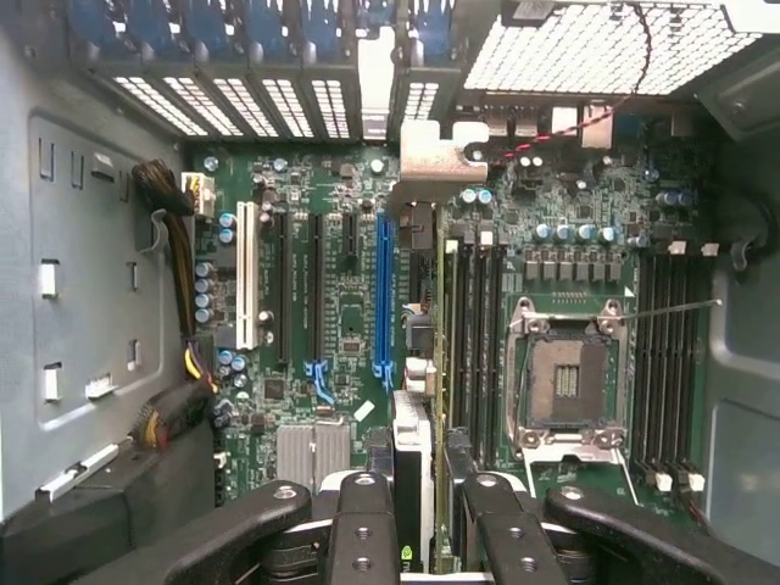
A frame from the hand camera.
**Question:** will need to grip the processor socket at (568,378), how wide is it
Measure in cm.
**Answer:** Best guess: 7.7 centimeters.

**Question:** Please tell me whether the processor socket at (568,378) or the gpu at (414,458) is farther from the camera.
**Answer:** My answer is the processor socket.

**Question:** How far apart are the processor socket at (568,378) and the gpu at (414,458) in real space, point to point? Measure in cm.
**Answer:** My estimate is 20.1 centimeters.

